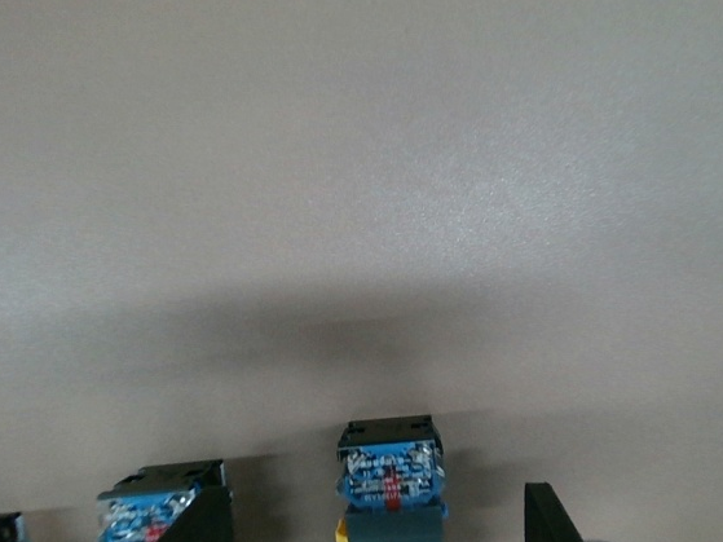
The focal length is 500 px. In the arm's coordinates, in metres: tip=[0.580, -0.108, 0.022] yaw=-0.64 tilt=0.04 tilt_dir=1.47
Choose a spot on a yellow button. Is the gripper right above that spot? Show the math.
Yellow button: pixel (342, 533)
Where the gripper would land: (379, 481)
Offset right in the image ~ -0.014 m
Offset up in the image ~ -0.021 m
Image right, in the arm's axes = (cos(yaw), sin(yaw)) = (cos(-0.64), sin(-0.64)) = (0.802, -0.597)
Image up, in the arm's axes = (-sin(yaw), cos(yaw)) = (0.597, 0.802)
Move = offset right * image right + offset up * image up = -0.014 * (0.802, -0.597) + (-0.021) * (0.597, 0.802) = (-0.024, -0.008) m
Target = tip + move = (0.580, -0.108) + (-0.024, -0.008) = (0.556, -0.116) m
Length of the move = sqrt((-0.024)**2 + (-0.008)**2) = 0.025 m
Lined up (within 0.02 m)? 0.025 >= 0.02, so no
